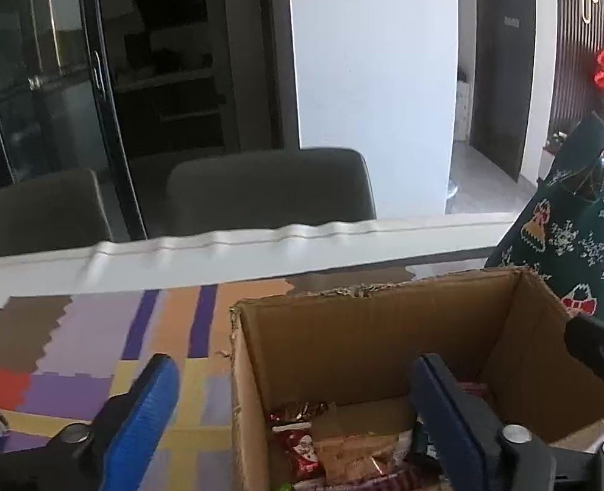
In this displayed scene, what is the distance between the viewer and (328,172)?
64.5 cm

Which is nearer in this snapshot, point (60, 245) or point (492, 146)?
point (60, 245)

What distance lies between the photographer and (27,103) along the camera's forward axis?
1.224 metres

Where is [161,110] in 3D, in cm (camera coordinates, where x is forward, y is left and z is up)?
(295.7, 121.2, 118.9)

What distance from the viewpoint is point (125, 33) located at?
107.21 inches

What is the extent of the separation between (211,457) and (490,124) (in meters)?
3.504

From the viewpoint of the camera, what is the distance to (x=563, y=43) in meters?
1.678

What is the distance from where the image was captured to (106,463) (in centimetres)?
6.5

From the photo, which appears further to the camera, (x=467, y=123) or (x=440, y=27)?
(x=467, y=123)

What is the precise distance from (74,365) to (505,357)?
0.472 m

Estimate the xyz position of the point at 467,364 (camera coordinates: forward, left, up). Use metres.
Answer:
(0.315, -0.156, -0.110)

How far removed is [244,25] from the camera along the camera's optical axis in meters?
1.231

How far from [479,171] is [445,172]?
5.208 ft

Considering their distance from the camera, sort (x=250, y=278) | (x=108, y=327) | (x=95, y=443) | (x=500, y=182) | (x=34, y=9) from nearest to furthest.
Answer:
(x=95, y=443) < (x=108, y=327) < (x=250, y=278) < (x=34, y=9) < (x=500, y=182)

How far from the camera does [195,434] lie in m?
0.310

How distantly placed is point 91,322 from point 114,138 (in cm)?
112.3

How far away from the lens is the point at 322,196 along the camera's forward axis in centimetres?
64.9

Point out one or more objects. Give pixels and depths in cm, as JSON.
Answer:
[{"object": "patterned cloth", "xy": [85, 364], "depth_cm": 38.3}, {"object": "open cardboard box", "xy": [377, 333], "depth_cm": 27.3}, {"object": "dark striped bar", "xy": [361, 485], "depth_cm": 23.5}]
